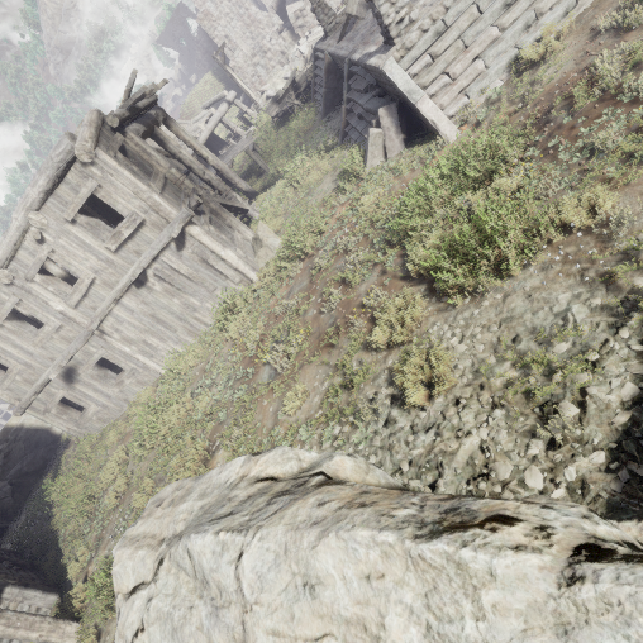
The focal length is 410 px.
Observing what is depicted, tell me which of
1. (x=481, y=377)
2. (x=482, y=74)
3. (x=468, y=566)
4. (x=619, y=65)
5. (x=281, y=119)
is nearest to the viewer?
(x=468, y=566)

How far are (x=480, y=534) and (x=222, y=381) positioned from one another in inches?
328

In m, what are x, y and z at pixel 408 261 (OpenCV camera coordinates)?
(1.43, -0.99, 7.00)

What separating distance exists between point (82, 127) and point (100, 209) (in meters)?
2.65

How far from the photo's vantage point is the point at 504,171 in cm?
693

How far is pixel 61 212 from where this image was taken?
10011 millimetres

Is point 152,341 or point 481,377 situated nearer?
point 481,377

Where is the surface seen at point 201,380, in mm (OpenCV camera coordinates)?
(-3196, 1576, 10470)

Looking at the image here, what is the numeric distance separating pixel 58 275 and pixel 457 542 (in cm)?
1764

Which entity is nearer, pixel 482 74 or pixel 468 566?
pixel 468 566

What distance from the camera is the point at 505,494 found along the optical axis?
155 inches

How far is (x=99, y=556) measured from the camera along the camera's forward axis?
8.88 metres

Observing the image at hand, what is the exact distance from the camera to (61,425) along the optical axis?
13.8 meters

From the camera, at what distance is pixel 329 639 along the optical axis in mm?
2111

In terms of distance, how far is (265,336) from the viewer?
9.50m

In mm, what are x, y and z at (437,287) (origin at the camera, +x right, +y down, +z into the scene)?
(1712, -484, 6242)

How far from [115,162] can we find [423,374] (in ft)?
29.2

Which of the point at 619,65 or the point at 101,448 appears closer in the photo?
the point at 619,65

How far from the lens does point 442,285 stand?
597 centimetres

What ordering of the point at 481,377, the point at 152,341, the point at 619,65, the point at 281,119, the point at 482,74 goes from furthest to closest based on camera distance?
the point at 281,119 → the point at 152,341 → the point at 482,74 → the point at 619,65 → the point at 481,377

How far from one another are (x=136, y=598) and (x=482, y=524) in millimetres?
3773

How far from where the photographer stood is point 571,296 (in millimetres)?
4761

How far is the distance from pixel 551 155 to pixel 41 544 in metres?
16.3
